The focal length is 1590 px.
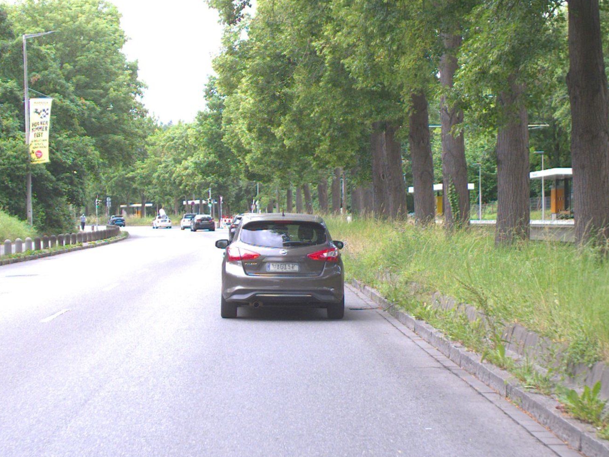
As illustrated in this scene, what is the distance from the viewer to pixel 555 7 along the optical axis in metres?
22.7

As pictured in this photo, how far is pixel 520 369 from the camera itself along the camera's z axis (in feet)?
45.8

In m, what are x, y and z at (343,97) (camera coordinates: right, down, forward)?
(1.08, -3.62, 44.59)

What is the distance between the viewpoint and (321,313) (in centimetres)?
2384

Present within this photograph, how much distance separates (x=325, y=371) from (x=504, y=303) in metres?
3.08

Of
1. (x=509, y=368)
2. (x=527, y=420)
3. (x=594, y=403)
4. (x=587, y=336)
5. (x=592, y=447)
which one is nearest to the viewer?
(x=592, y=447)

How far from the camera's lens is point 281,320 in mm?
22211

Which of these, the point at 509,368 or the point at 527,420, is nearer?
the point at 527,420

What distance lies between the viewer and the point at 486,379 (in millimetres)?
14705

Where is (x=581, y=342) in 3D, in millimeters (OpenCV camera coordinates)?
(2306, 940, 13294)

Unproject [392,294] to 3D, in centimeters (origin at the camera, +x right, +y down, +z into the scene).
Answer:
(147, 109, 2655)

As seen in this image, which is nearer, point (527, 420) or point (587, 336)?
point (527, 420)

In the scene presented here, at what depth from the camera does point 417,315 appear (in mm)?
21925

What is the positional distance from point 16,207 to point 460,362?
209 feet

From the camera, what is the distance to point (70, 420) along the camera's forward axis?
11512mm

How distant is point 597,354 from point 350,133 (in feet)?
134

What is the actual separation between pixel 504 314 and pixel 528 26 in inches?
234

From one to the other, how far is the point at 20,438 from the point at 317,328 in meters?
10.5

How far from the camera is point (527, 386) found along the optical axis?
12.9 meters

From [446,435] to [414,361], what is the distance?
553 centimetres

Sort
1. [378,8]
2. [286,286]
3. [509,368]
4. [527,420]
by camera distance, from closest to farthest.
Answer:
[527,420] < [509,368] < [286,286] < [378,8]

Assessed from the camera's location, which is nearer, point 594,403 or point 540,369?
point 594,403

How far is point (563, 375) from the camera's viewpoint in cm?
1267
